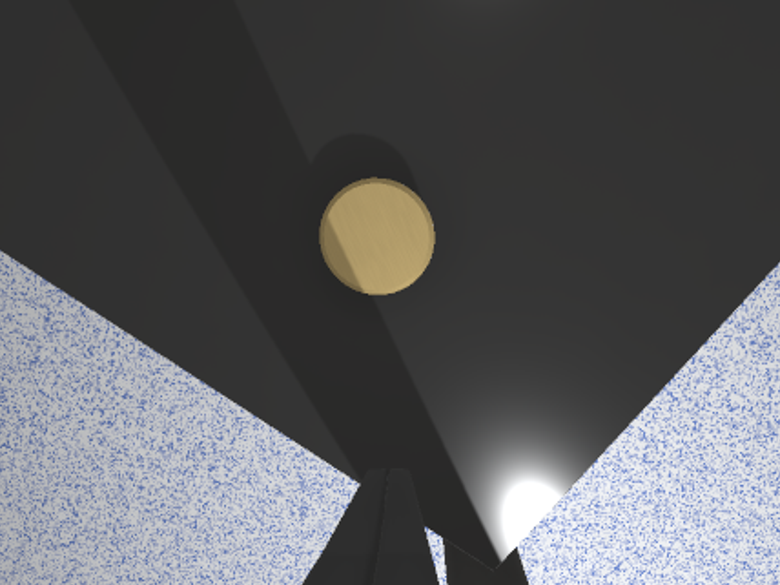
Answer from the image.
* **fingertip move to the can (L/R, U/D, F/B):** Left by 2.2 centimetres; up by 6.0 centimetres; forward by 19.6 centimetres
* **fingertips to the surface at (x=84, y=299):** Left by 27.3 centimetres; up by 0.5 centimetres; forward by 22.7 centimetres
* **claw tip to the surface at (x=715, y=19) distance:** 39.0 centimetres
